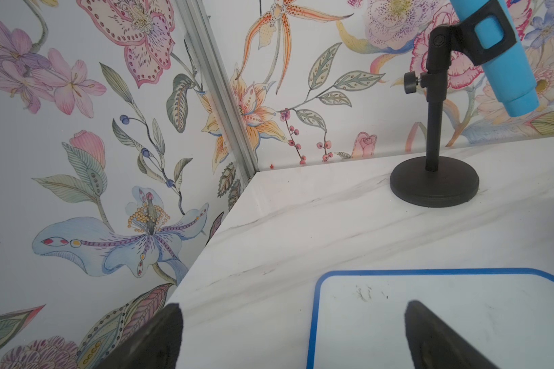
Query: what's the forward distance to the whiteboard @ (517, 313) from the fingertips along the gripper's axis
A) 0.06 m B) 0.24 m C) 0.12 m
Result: A
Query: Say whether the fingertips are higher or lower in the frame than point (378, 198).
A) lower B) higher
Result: A
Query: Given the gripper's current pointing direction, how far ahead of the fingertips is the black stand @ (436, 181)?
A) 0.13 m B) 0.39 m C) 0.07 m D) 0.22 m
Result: D
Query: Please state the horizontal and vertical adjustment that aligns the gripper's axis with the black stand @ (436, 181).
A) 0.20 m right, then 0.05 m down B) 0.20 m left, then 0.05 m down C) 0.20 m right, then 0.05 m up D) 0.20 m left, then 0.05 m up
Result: A
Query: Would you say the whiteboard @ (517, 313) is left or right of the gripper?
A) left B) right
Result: B
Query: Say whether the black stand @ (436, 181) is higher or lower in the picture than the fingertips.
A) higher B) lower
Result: A
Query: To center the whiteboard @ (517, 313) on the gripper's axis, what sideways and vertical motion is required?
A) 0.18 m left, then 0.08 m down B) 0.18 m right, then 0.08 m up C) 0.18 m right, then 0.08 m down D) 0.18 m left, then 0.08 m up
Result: C
